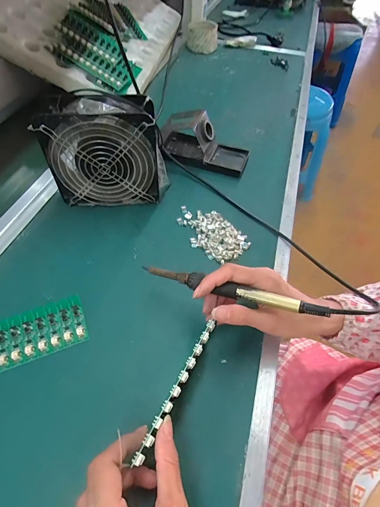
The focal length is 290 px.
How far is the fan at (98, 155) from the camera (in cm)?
42.6
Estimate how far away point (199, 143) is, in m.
0.486
